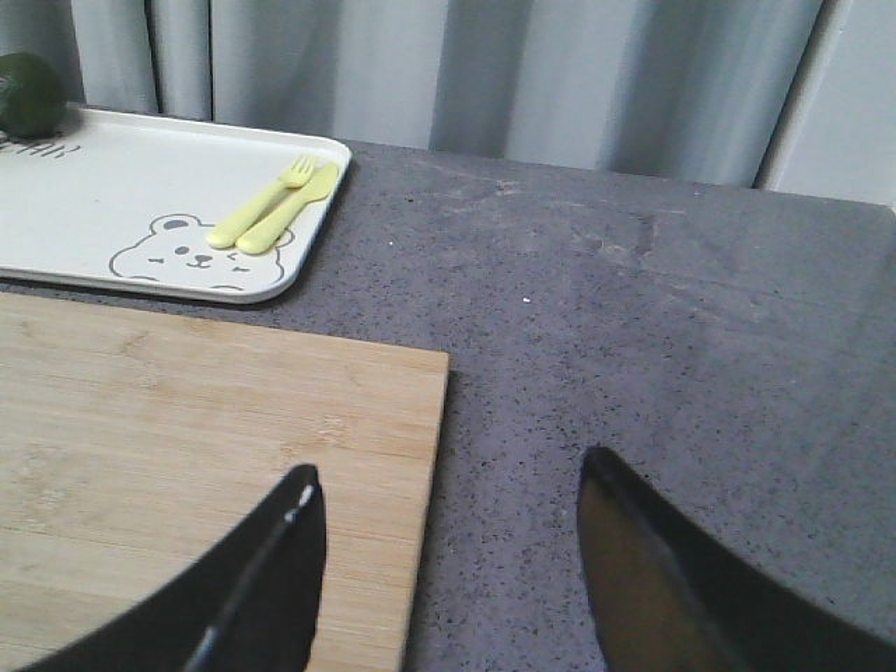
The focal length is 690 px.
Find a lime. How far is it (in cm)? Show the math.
Position in the image: (32, 91)
Edge pixels: (32, 55), (32, 136)
Size in the image = 136 - 55 = 81 px
Real size ~ 6.8 cm
Depth = focal length * real size / size in the image = 690 * 6.8 / 81 = 57.9 cm
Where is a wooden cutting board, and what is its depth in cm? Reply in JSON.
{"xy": [150, 426], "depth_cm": 33.5}
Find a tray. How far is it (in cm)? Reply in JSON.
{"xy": [109, 203], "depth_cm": 53.1}
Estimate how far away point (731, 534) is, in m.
0.34
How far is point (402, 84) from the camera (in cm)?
68.9
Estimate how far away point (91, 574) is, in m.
0.27
